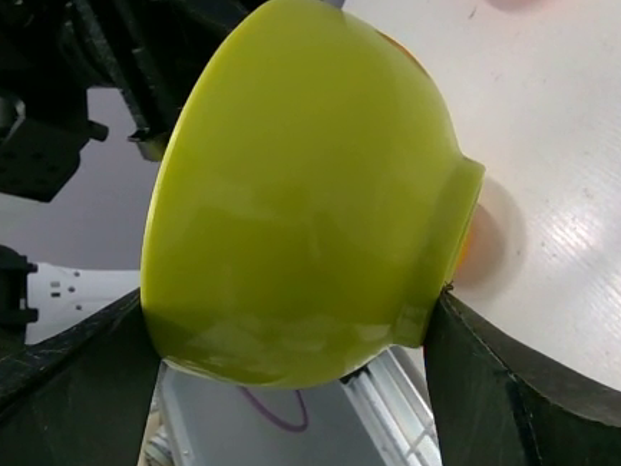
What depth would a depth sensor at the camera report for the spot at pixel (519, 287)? Roughly 480 millimeters
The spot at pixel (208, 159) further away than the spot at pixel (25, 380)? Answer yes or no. Yes
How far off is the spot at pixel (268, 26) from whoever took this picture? Roughly 120 millimeters
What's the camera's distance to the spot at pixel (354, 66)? Roughly 121 millimeters
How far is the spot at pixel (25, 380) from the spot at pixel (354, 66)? Roughly 87 millimeters
